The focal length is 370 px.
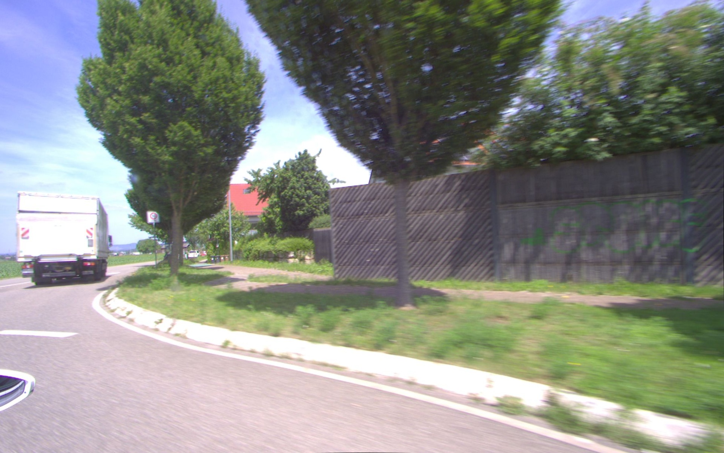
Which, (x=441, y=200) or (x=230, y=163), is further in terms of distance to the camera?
(x=230, y=163)

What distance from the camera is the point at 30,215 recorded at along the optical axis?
47.3 ft

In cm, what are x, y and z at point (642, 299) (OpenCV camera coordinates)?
(549, 125, 725)

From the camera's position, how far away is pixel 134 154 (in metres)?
10.1

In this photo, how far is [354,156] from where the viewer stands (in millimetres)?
6019

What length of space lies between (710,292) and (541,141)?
447cm

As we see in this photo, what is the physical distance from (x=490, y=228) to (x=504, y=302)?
135 inches

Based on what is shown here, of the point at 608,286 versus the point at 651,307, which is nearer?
the point at 651,307

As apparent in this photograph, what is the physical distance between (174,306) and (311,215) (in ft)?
48.1

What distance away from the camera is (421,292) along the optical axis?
885 cm

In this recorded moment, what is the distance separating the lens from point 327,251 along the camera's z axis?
2000 centimetres

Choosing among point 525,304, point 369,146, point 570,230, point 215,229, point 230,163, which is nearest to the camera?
point 369,146

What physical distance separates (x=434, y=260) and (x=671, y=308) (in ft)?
17.5

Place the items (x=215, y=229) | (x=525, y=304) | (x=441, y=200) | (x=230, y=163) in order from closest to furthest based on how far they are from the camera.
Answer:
(x=525, y=304) < (x=441, y=200) < (x=230, y=163) < (x=215, y=229)

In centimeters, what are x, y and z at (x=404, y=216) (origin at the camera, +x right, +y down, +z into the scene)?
(69, -27, 605)

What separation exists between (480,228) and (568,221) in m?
2.05

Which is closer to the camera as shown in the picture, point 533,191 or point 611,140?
point 611,140

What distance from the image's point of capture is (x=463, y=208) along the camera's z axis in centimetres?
1011

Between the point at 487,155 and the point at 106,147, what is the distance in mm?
10992

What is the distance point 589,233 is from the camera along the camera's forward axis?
29.0ft

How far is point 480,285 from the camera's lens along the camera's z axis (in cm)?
923

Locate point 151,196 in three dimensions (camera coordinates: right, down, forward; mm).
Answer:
(-6227, -1059, 10903)

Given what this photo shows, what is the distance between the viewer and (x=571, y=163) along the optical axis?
8.98m
